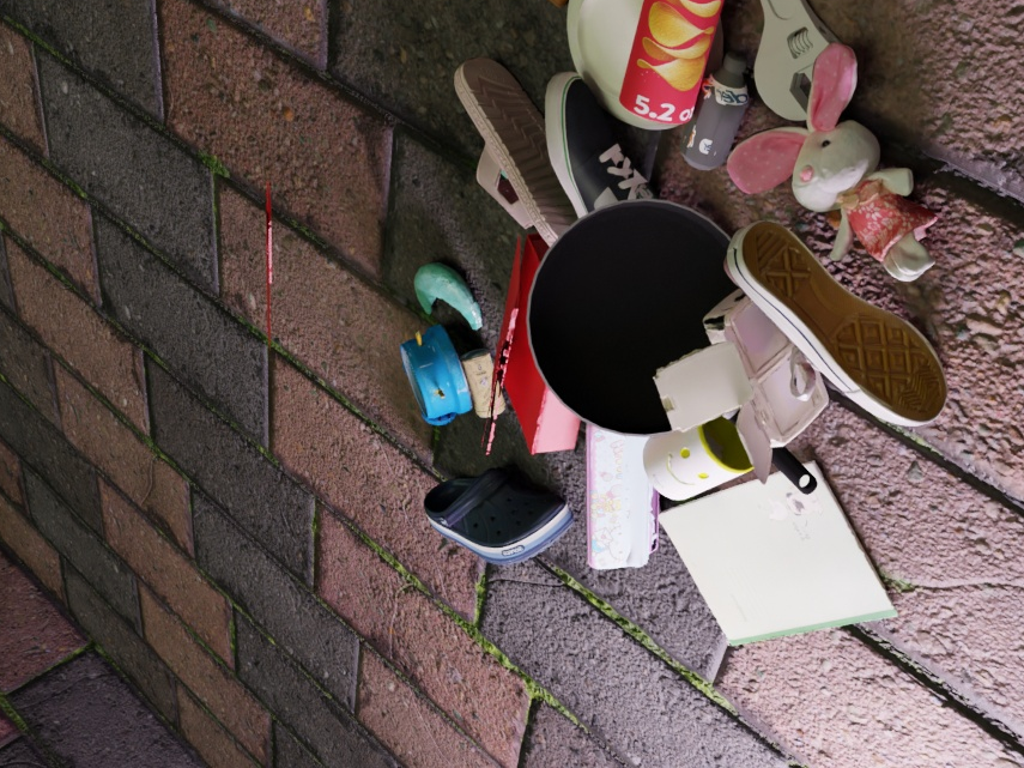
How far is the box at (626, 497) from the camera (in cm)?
125.0
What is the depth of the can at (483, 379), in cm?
138.0
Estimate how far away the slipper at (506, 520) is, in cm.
141.9
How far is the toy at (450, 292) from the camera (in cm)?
136.7
